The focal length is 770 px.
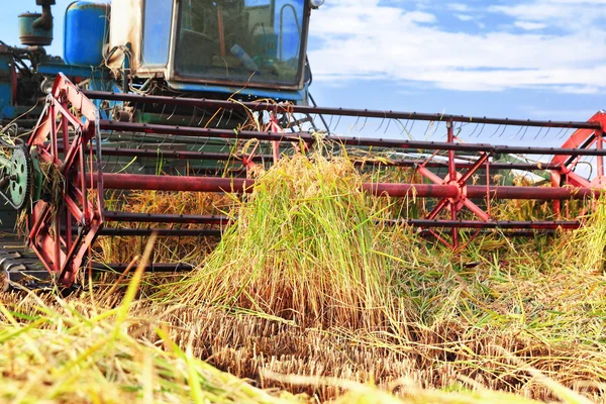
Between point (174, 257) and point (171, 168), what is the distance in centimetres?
106

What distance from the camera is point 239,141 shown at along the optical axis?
6.66m

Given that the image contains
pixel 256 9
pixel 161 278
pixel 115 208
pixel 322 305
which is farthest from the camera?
pixel 256 9

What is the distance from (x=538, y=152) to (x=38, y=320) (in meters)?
4.88

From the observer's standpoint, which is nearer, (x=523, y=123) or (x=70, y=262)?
(x=70, y=262)

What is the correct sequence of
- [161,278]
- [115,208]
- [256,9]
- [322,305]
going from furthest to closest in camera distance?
1. [256,9]
2. [115,208]
3. [161,278]
4. [322,305]

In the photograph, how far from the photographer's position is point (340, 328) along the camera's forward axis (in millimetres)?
3812

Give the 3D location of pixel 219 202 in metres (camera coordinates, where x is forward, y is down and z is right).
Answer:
(5.66, 0.00, -0.61)

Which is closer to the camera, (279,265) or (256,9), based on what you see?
(279,265)

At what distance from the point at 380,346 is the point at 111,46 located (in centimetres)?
568

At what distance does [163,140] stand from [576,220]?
3.44 meters

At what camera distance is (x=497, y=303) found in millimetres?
4477

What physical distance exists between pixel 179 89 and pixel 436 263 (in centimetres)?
321

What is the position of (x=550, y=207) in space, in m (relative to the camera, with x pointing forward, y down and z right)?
(6.61, 0.05, 2.12)

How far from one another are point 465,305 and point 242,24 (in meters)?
3.94

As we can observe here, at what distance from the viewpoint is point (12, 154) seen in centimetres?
483

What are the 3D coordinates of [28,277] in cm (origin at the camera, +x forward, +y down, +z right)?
(452, 44, -161)

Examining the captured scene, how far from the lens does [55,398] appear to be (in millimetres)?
1263

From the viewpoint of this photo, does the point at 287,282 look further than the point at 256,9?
No

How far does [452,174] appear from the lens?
18.9ft

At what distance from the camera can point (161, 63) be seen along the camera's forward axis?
23.4ft

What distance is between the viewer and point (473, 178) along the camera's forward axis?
7000 mm

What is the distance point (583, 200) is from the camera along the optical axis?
20.3 ft
